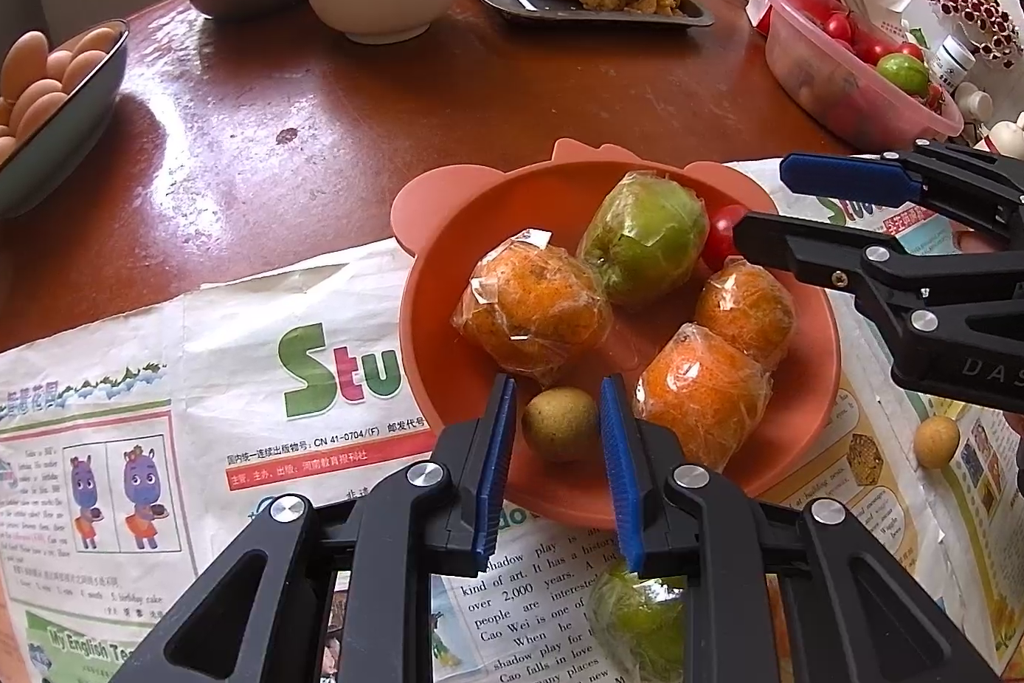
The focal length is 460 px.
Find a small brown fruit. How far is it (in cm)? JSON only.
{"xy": [560, 423], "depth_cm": 12.0}
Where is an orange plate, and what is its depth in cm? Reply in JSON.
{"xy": [438, 283], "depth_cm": 13.7}
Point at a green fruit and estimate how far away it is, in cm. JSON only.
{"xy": [645, 238], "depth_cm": 14.3}
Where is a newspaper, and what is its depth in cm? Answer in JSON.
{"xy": [187, 401], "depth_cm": 11.4}
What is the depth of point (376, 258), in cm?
16.1
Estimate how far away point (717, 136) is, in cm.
25.3
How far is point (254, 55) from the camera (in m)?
0.231
